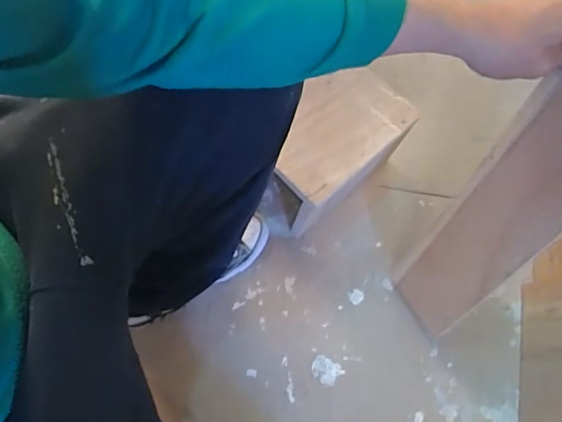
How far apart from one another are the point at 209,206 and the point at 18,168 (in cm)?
18.3

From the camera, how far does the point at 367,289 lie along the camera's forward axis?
0.813m

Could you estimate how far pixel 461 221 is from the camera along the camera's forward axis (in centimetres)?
64.2

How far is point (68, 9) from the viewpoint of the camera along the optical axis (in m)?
0.268

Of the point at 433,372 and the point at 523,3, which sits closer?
the point at 523,3

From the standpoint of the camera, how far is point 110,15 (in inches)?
11.25

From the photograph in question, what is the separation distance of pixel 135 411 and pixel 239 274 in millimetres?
459

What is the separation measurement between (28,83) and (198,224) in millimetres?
248

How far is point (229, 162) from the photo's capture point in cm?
45.5

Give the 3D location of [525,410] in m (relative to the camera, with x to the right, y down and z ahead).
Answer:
(0.370, 0.306, 0.753)

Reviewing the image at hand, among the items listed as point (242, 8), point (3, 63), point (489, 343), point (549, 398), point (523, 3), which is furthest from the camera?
point (489, 343)

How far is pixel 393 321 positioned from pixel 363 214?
19.1 centimetres

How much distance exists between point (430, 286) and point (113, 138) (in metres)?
0.506

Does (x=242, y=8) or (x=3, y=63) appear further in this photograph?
(x=242, y=8)

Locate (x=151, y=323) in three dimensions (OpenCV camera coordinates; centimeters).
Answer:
(-20.5, 17.6, 73.1)

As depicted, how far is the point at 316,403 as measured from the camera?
0.747 metres

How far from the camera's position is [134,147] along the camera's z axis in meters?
0.415

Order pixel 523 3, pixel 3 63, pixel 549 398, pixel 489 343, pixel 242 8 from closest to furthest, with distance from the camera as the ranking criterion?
pixel 3 63 < pixel 242 8 < pixel 523 3 < pixel 549 398 < pixel 489 343

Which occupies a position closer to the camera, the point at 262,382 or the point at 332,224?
the point at 262,382

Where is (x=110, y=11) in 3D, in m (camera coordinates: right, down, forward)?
(-0.102, -0.118, 0.285)

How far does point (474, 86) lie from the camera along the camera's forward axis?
35.38 inches

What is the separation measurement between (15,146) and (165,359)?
0.432 m

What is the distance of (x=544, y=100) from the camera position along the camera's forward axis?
1.623 feet
